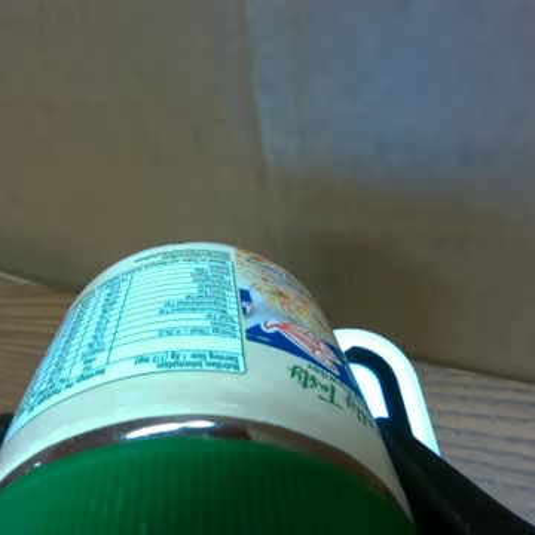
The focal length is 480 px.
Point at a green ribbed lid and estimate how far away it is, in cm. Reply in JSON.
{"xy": [159, 485], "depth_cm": 5.5}
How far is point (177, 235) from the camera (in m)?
0.268
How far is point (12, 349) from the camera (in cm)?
33.4
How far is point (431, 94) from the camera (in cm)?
15.3
